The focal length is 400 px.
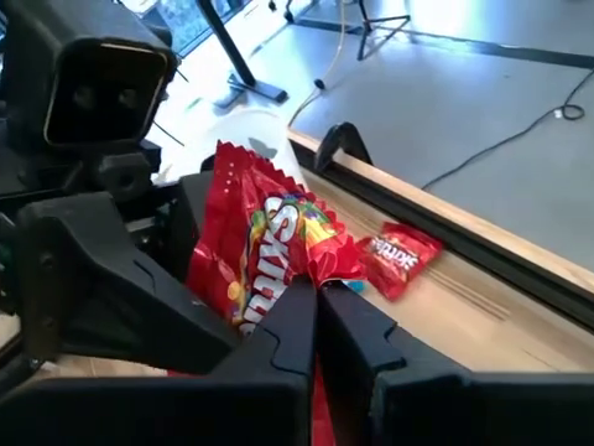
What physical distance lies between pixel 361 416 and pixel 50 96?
5.26 inches

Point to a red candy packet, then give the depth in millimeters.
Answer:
(271, 253), 117 millimeters

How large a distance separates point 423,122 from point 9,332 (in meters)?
1.666

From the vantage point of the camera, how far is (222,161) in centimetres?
13.4

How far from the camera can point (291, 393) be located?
3.4 centimetres

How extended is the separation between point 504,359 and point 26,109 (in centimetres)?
33.2

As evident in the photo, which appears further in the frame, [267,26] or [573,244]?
[267,26]

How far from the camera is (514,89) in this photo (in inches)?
65.57

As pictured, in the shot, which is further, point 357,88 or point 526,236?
point 357,88

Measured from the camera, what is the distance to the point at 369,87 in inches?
82.76

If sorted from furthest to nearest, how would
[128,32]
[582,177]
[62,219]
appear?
[582,177]
[128,32]
[62,219]

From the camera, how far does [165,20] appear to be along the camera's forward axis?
309.0 cm

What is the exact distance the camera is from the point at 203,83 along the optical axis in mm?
2911

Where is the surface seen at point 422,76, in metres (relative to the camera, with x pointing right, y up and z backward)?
(0.608, 0.712, -1.969)

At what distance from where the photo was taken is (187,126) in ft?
8.719

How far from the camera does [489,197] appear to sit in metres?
1.414

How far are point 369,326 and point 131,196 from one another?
12.5 cm

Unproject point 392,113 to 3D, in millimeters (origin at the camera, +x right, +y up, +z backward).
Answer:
(447, 513, -1898)
